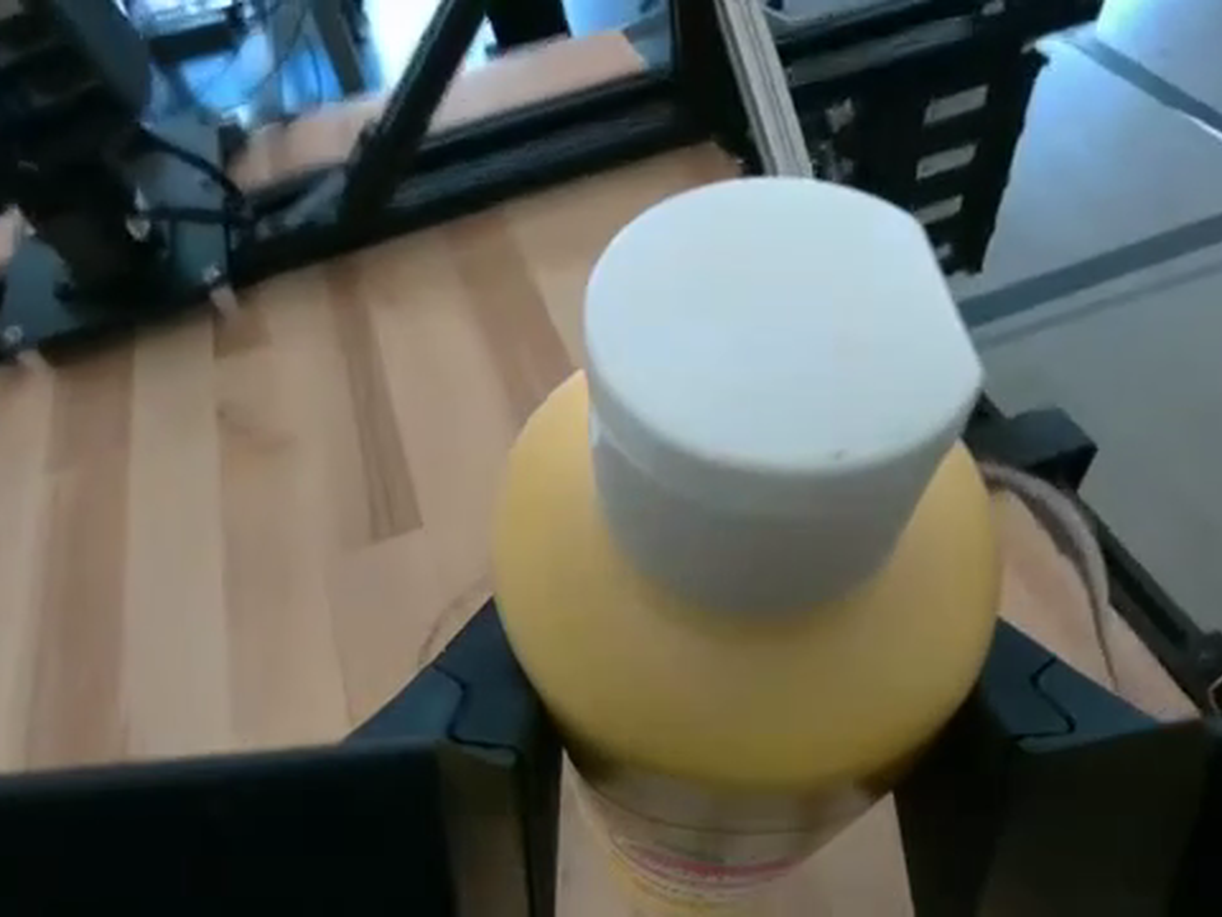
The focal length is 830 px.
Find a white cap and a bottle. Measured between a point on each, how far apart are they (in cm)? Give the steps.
White cap: at (785, 365), depth ≈ 5.3 cm
Bottle: at (749, 574), depth ≈ 5.9 cm
Difference in the image plane ≈ 1.4 cm
Depth difference = 5.9 - 5.3 = 0.6 cm
Distance = sqrt(difference in the image plane^2 + depth difference^2) = sqrt(1.4^2 + 0.6^2) = 1.5 cm
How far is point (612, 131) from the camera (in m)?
0.52
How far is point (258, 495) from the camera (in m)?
0.39
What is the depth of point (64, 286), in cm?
46.2
